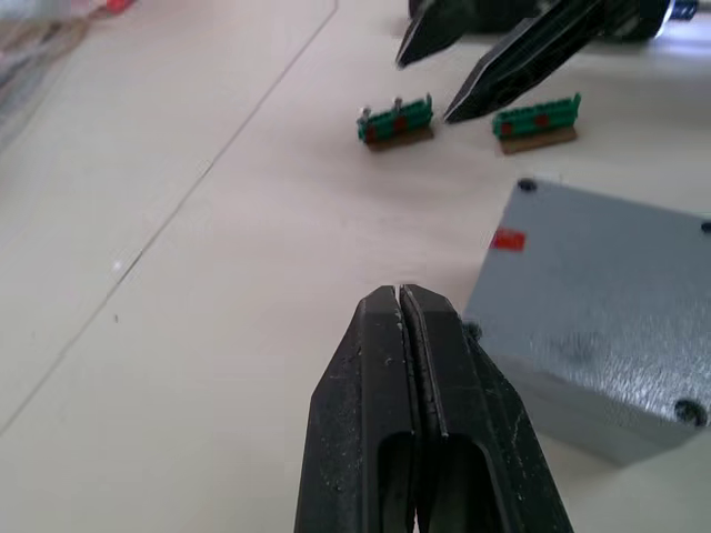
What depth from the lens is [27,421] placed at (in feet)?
0.73

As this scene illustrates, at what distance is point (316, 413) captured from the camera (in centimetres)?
6.3

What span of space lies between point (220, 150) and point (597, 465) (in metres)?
0.28

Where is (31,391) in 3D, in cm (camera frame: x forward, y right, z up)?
(23.1, -17.4, -6.7)

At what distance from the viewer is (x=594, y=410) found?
132 millimetres

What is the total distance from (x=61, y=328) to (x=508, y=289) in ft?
0.81

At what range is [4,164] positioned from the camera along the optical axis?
35.3 centimetres

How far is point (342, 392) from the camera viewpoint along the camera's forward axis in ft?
0.21

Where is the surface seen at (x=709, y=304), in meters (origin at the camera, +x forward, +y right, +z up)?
(0.130, 0.107, -0.012)

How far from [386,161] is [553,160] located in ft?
0.32

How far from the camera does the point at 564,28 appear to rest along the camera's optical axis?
0.597 feet

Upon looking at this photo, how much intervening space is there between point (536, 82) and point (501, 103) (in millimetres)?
18

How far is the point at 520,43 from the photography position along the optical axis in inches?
7.56

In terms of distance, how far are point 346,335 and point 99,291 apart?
23.9 centimetres

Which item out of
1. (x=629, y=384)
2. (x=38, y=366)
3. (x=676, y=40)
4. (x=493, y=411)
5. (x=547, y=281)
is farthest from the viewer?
(x=676, y=40)

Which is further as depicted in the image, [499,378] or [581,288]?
[581,288]

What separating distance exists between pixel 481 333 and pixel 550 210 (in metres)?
0.06

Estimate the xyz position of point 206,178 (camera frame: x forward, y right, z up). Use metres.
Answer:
(0.296, -0.102, 0.060)

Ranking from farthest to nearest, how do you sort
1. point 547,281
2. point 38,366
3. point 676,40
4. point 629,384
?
point 676,40 > point 38,366 > point 547,281 > point 629,384

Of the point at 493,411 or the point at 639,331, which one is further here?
the point at 639,331

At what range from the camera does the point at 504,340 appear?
5.28 inches

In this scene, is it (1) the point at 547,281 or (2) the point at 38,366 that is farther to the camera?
(2) the point at 38,366

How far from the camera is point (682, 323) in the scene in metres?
0.13
